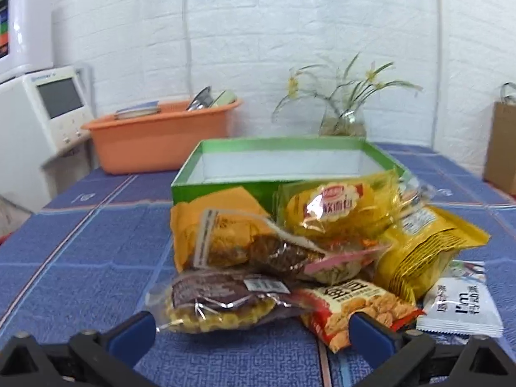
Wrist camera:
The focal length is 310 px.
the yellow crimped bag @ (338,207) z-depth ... 237mm
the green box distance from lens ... 523mm
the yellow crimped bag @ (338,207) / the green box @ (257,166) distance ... 310mm
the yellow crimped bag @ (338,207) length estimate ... 105mm
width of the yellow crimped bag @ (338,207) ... 48mm
